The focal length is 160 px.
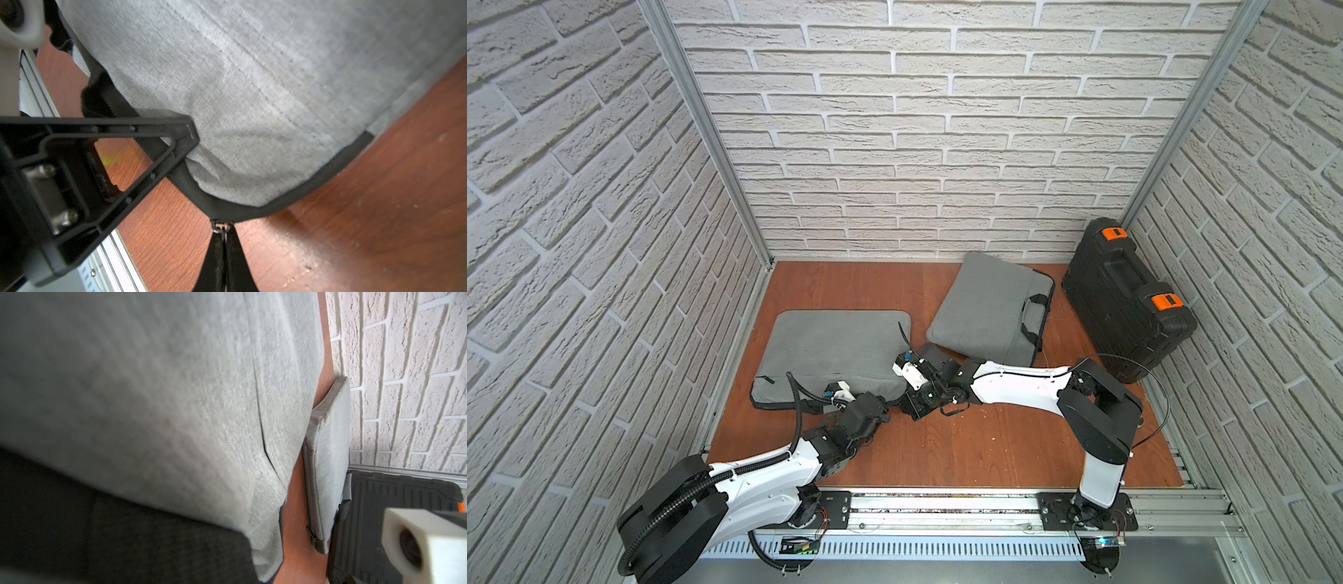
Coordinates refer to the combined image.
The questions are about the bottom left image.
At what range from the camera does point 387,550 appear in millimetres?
103

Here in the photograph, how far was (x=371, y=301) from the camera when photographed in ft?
1.184

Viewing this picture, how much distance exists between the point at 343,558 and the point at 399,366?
0.517 metres

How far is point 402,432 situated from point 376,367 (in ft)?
0.805

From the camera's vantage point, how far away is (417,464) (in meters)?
0.573

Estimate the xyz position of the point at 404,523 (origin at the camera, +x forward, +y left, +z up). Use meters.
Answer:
(0.090, -0.097, -0.043)

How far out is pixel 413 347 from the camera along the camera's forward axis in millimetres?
378

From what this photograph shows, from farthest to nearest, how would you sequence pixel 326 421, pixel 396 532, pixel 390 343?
pixel 390 343
pixel 326 421
pixel 396 532

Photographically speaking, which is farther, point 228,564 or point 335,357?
point 335,357

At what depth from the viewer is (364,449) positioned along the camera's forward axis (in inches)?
25.12

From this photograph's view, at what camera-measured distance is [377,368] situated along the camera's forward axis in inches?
17.25

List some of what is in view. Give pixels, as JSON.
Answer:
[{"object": "laptop bag", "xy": [151, 392]}]

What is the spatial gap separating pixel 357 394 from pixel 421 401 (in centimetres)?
14.4

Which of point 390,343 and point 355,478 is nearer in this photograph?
point 390,343

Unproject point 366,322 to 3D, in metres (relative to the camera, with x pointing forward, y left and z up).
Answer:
(0.387, -0.321, 0.263)

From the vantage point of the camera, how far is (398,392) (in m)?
0.455

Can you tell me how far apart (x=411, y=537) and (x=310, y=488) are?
7.77 inches

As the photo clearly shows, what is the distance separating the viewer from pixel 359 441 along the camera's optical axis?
0.623 metres
